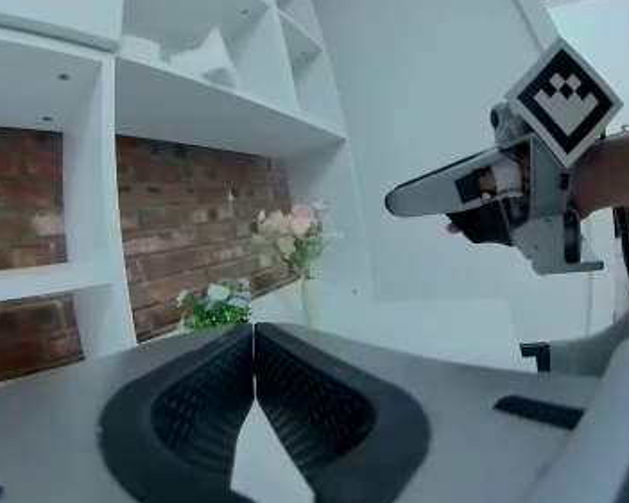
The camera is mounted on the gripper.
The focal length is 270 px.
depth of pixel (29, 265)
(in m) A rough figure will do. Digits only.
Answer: 0.32
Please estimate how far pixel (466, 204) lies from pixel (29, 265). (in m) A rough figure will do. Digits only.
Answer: 0.62
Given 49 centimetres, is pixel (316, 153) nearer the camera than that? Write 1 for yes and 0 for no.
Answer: 0
